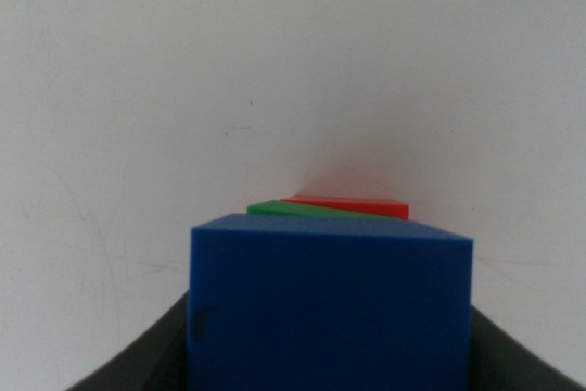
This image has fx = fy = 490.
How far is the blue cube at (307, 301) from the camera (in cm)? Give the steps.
True span ~ 5.5 cm
Edge pixels: (189, 301), (470, 301)
Span in the image = 470 - 189 = 281 px
Distance = focal length * true span / span in the image = 490 * 5.5 / 281 = 9.6 cm
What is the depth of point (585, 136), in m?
0.23
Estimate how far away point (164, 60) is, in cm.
24.4
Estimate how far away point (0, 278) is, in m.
0.25
